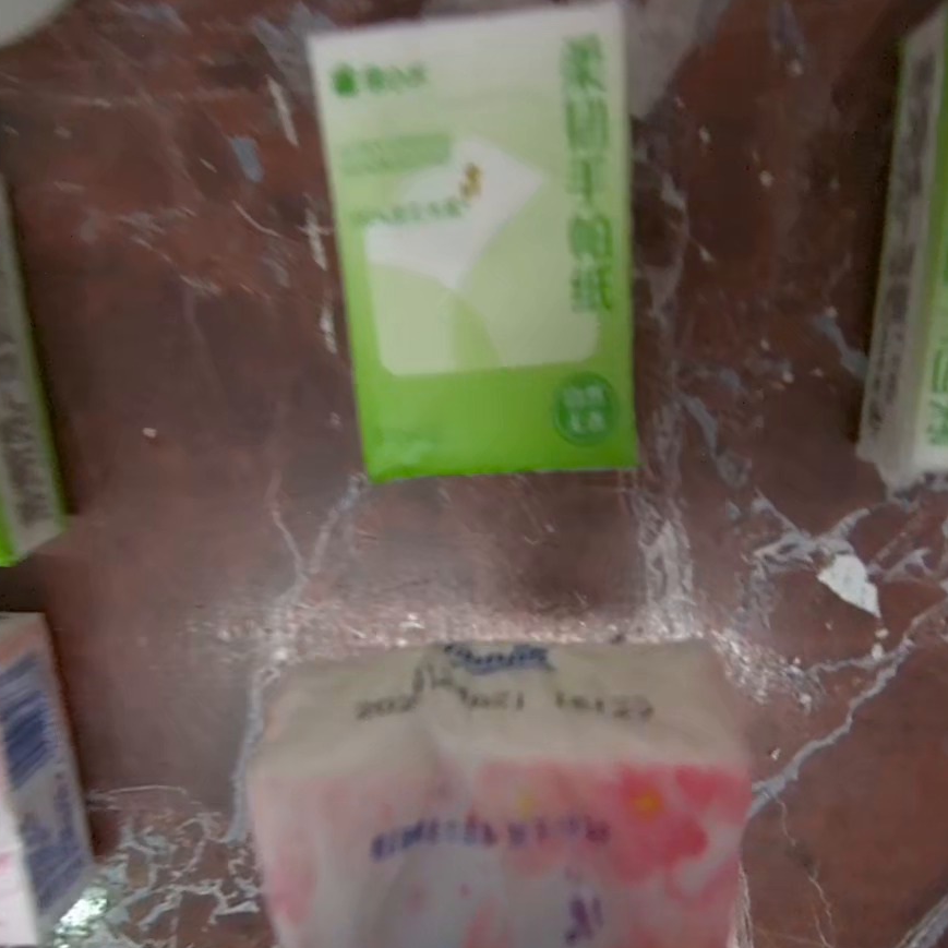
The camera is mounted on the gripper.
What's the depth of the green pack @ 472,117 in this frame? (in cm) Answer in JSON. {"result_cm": 12.3}
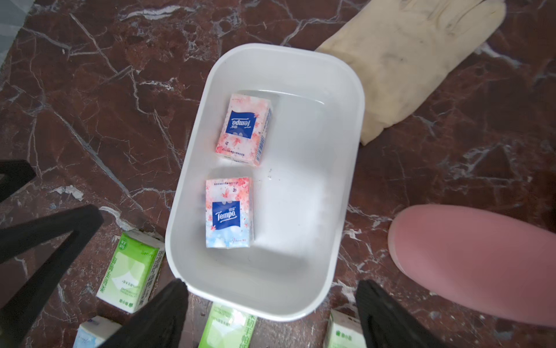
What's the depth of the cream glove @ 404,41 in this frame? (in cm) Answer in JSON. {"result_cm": 25.4}
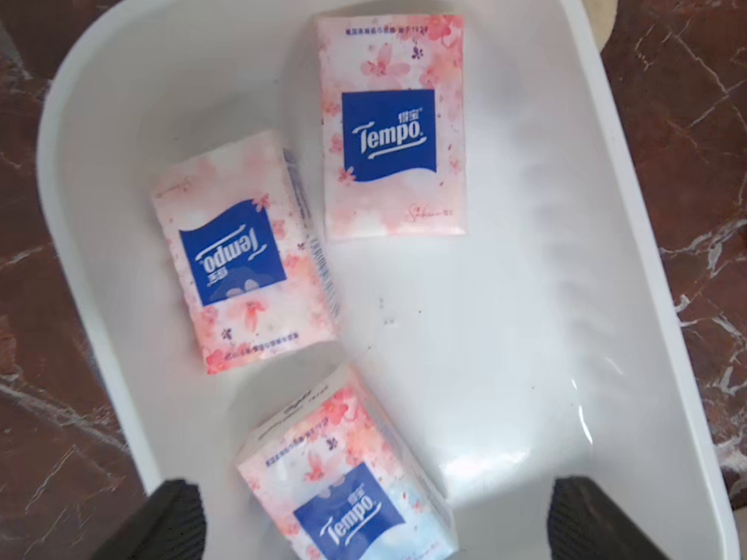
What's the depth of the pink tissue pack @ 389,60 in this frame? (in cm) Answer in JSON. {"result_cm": 17.3}
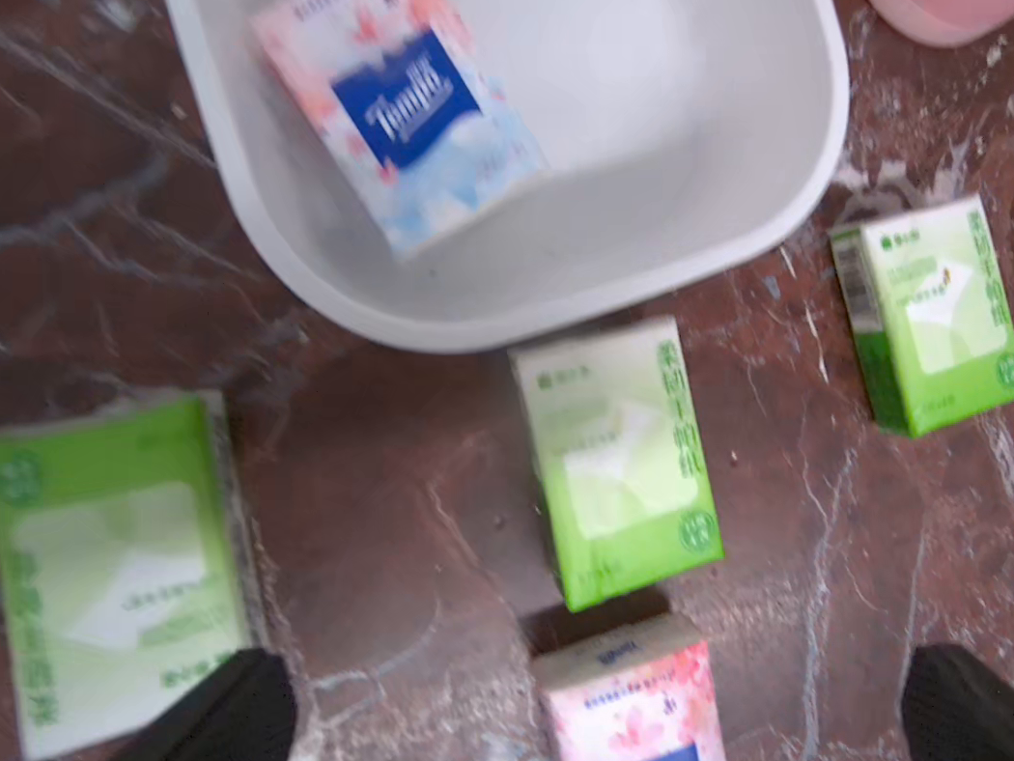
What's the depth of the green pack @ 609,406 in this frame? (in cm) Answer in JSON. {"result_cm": 19.8}
